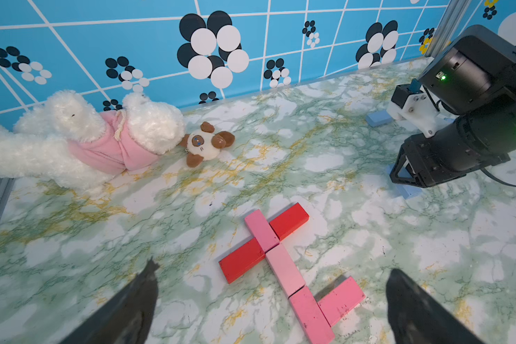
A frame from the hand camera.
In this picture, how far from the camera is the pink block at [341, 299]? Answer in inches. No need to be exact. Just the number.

12

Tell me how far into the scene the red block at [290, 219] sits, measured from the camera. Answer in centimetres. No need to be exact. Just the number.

38

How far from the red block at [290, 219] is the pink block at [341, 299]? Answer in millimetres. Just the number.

123

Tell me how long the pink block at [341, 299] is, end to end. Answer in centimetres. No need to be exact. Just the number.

6

